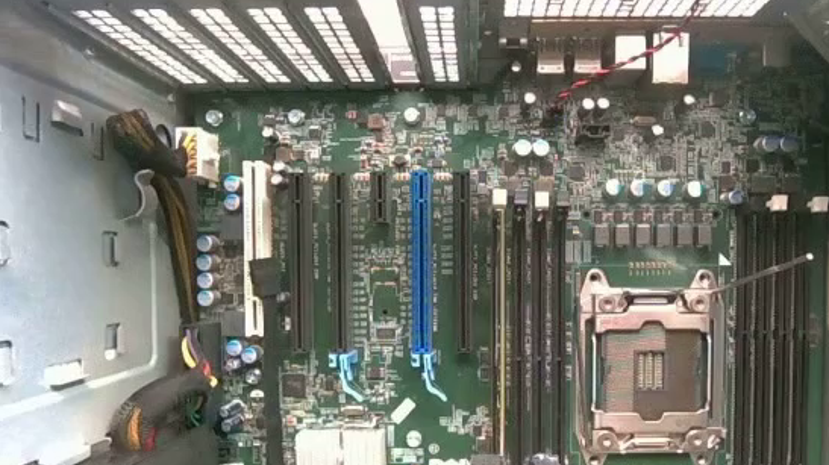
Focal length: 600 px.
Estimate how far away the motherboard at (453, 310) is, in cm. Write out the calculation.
True size ≈ 32.5 cm
Opposite edges: (205, 317), (823, 301)
Size in the image = √((823 - 205)² + (317 - 301)²) = 618 px
Depth = focal length × true size / size in the image = 600 × 32.5 / 618 = 31.6 cm
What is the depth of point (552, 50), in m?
0.291
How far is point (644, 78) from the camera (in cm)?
28.7
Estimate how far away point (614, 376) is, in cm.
30.9
